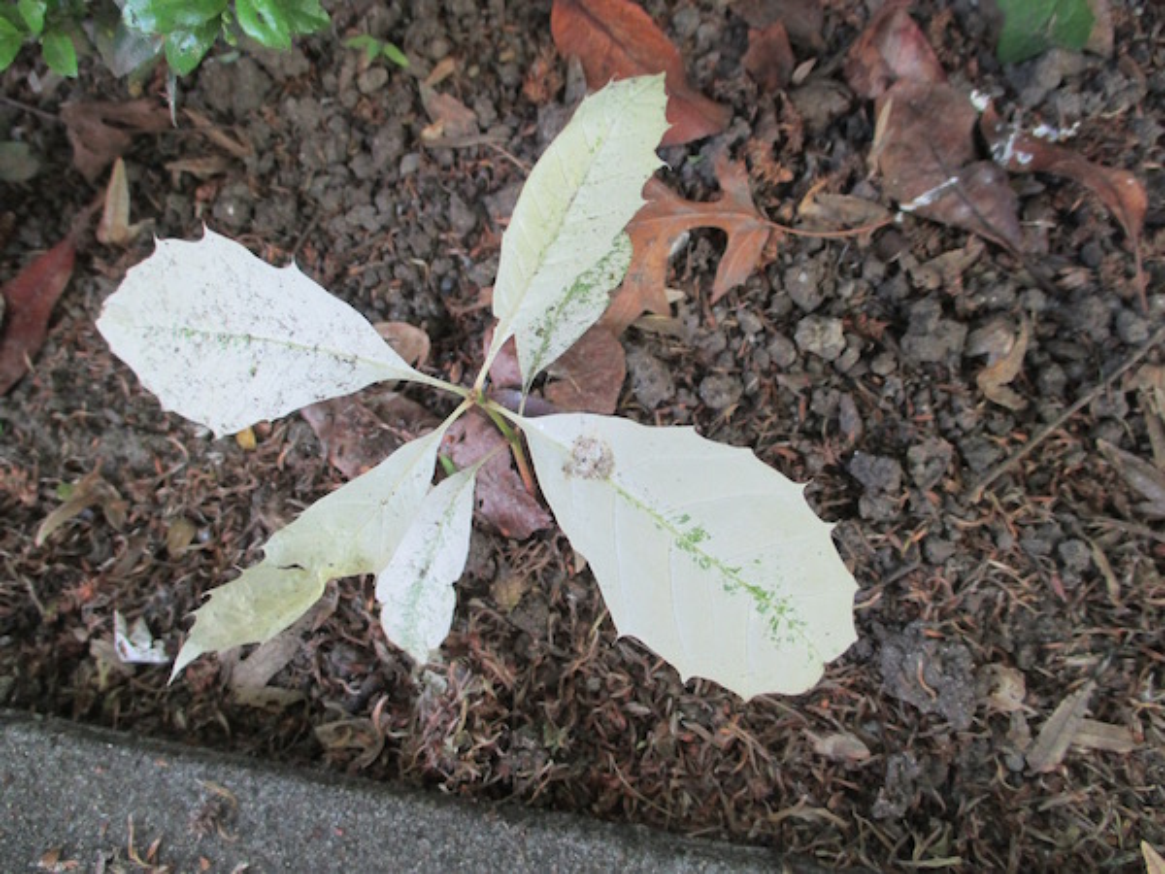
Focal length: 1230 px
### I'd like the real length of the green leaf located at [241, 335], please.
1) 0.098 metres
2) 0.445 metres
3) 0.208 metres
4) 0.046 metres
1)

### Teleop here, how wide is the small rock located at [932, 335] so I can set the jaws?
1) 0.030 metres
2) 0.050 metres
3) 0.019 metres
3)

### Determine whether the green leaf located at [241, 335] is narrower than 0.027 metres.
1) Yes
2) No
2)

